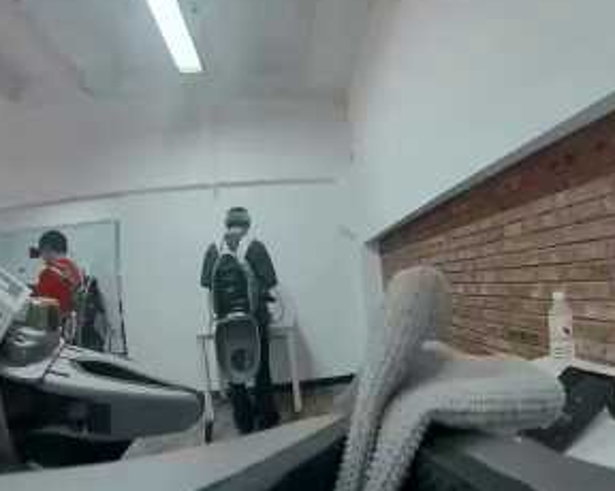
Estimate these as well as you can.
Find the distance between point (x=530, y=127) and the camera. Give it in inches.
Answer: 30.0 inches
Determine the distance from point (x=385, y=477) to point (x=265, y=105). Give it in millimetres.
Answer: 3700 millimetres
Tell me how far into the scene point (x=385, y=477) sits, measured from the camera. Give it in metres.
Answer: 0.073 metres
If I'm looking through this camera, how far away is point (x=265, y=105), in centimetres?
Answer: 338.7 centimetres
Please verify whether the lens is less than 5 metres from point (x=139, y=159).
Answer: Yep
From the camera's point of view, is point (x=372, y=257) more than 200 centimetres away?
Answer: Yep
